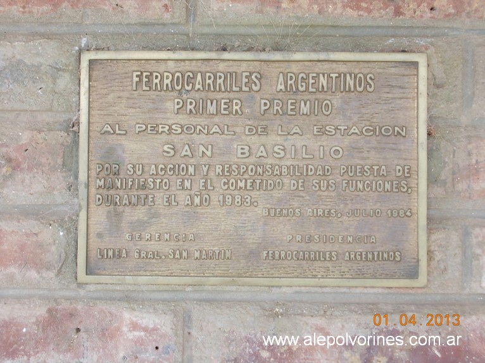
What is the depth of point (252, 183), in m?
0.857
